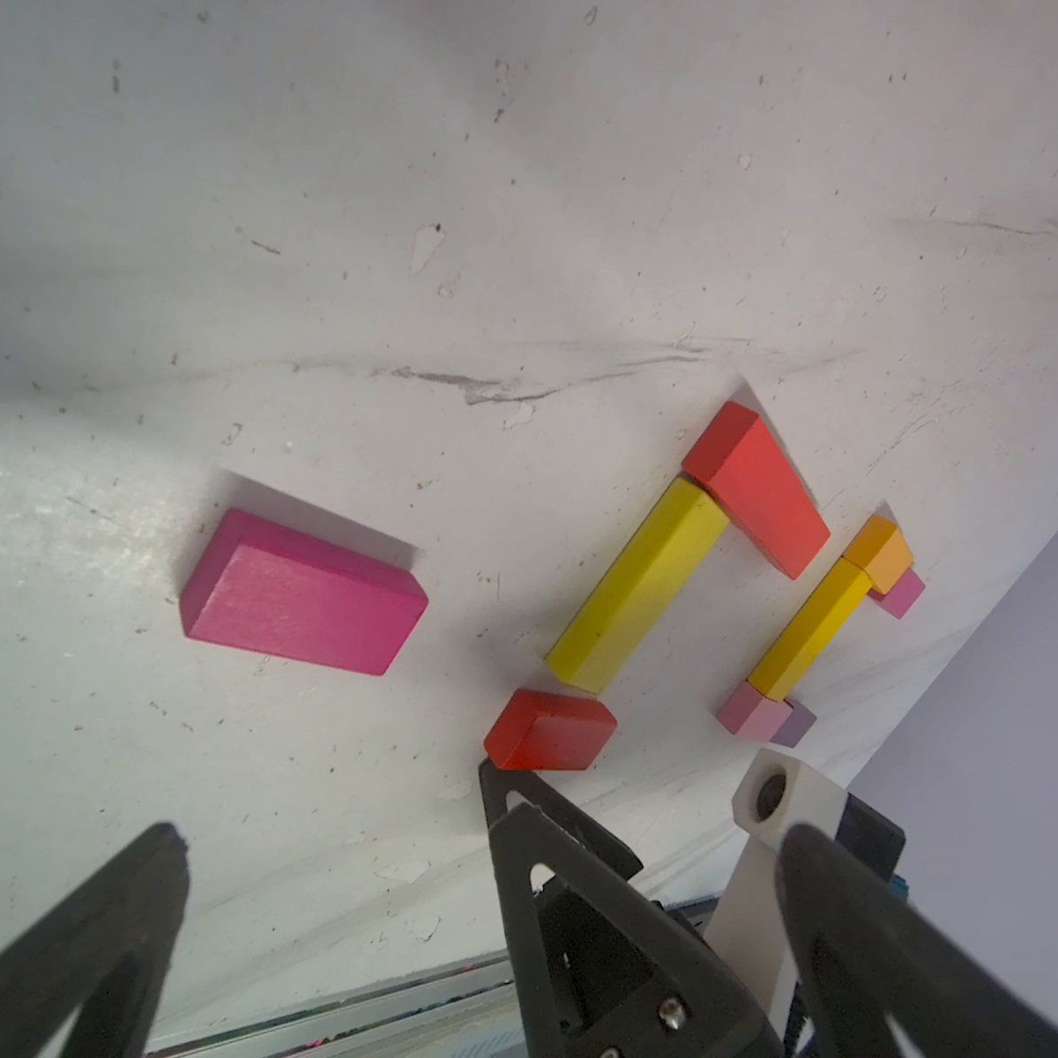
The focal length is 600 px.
Input: Give me the width of the small red block at 550,731, please. Answer in mm. Roughly is fine.
Output: about 34 millimeters
Input: Give an estimate of the distance between the small red block at 550,731 and the marble table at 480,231. Answer in mm. Roughly is fine.
Output: about 184 millimeters
Input: What's the physical length of the magenta block at 301,594? Answer in mm. Roughly is fine.
Output: about 61 millimeters
Input: How much distance lies between the long yellow block at 636,581 and the magenta block at 301,594, point to point? Answer in mm. Roughly is fine.
Output: about 131 millimeters
